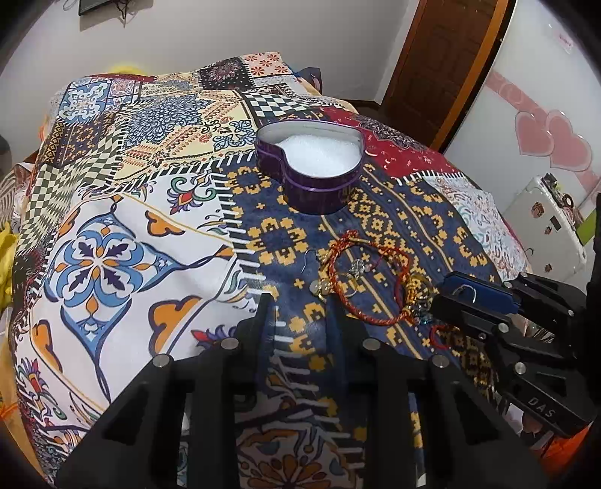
(1) If I drew a straight line from the spot at (x=426, y=94) to the spot at (x=118, y=307), how long would it be? Give it in centimetres. Just the number.
Solution: 205.5
(2) If I'm looking through this camera, how far away is the spot at (x=454, y=333)? Give it in centimetres. Just the number.
Solution: 12.2
(3) The spot at (x=191, y=287) closer than 5 cm to the lens? True or false?
Solution: false
